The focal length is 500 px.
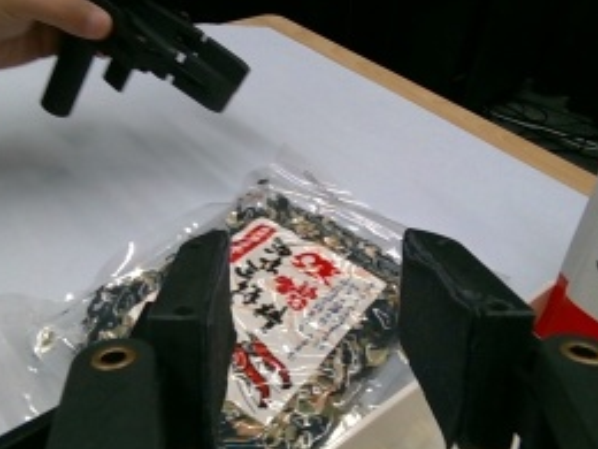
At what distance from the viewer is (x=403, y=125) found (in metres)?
0.491

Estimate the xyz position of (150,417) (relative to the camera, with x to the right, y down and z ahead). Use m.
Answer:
(-0.017, 0.022, 0.056)

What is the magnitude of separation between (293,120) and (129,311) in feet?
0.889

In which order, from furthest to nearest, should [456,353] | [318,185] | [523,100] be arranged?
1. [523,100]
2. [318,185]
3. [456,353]

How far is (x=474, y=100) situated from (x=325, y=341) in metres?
1.722

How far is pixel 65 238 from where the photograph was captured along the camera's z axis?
334mm

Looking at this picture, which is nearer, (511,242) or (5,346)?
(5,346)

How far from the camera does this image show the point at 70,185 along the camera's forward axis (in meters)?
0.376

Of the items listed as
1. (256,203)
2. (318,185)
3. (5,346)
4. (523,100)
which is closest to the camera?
(5,346)

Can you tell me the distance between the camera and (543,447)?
69 millimetres

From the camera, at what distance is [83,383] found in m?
0.062

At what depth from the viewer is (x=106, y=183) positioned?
0.382 metres

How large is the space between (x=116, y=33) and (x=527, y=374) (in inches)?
12.11

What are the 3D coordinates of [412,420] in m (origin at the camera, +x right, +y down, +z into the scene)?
(0.052, 0.090, 0.230)

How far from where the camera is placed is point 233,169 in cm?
41.3

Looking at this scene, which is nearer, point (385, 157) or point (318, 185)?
point (318, 185)

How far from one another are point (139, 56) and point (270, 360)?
7.90 inches

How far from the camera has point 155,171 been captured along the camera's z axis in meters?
0.400

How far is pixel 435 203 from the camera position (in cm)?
40.2

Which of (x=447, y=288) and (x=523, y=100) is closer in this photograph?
(x=447, y=288)

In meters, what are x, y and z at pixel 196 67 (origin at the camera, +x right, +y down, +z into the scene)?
(-0.067, -0.101, 0.323)

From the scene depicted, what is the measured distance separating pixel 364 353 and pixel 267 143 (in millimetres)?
233

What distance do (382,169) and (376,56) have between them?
4.586ft
